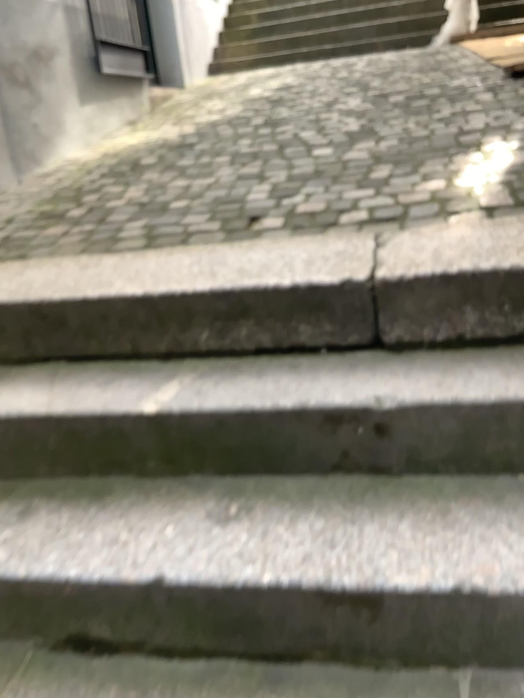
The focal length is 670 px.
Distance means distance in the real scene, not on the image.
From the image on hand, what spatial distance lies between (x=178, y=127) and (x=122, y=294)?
2631 mm

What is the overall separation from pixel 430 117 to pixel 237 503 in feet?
8.02

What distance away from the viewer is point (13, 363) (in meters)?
1.72

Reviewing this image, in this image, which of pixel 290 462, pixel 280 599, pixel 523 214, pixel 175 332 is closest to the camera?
pixel 280 599

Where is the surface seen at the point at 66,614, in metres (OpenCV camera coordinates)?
(-0.35, 0.48, 1.22)

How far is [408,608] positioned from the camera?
1.04 meters

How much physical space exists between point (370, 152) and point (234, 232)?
0.99 m

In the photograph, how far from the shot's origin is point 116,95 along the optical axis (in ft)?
13.9

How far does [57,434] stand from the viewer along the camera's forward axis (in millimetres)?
1448

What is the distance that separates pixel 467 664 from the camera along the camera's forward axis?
1.08 metres

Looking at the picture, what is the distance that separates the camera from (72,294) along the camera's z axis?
1.67 metres

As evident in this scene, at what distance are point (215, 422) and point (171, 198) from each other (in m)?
1.33

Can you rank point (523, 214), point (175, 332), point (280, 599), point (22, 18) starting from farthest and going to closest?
point (22, 18)
point (523, 214)
point (175, 332)
point (280, 599)

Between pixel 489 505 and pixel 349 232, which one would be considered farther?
pixel 349 232

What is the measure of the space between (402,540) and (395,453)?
0.62ft

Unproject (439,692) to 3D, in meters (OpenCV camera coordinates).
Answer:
(0.27, 0.53, 1.05)

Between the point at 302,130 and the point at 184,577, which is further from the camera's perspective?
the point at 302,130

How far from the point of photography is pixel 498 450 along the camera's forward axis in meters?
1.25

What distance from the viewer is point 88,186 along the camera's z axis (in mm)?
2908

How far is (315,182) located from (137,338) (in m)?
1.07

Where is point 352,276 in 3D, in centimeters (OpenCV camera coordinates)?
(20, -16, 147)

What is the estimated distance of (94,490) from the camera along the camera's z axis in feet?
4.64

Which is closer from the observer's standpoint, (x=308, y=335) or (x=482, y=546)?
(x=482, y=546)
